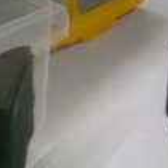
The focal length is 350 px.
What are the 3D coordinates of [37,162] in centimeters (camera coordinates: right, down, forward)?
(-2.9, 4.9, 22.1)

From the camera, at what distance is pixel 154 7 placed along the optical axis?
1.442ft

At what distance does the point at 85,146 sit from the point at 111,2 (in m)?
0.199

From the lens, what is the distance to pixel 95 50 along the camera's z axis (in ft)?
1.115

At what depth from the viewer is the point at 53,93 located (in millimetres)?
279

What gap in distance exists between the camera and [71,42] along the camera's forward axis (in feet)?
1.137

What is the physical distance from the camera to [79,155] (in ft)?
0.748

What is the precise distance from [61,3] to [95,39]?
59 millimetres

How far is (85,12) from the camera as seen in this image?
35.4 centimetres

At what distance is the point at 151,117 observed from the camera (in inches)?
10.46

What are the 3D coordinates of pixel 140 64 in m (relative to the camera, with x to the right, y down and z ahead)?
(0.051, -0.018, 0.325)

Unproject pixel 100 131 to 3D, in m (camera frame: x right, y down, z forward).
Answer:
(0.011, 0.033, 0.248)

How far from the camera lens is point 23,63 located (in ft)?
0.305

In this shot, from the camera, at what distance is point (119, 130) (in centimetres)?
25.1
